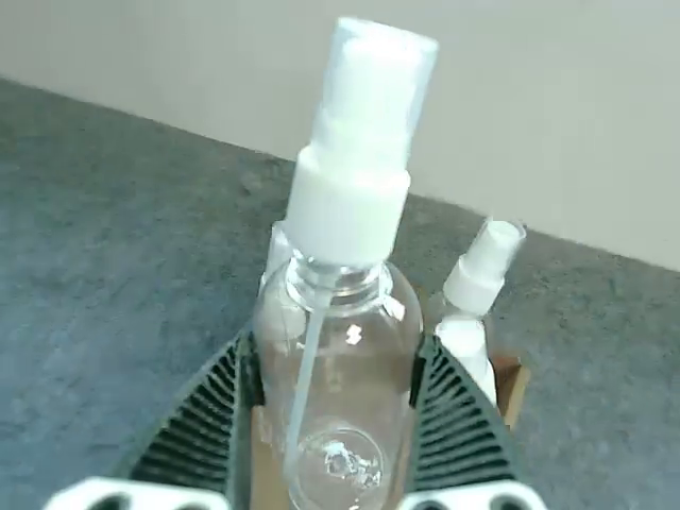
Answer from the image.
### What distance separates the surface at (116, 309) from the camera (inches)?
13.2 in

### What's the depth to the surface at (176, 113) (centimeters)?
47.1 cm

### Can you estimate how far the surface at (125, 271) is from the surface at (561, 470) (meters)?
0.321 m

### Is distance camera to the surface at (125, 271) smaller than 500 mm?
Yes

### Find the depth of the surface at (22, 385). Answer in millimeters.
293 mm

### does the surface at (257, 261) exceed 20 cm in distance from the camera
Yes

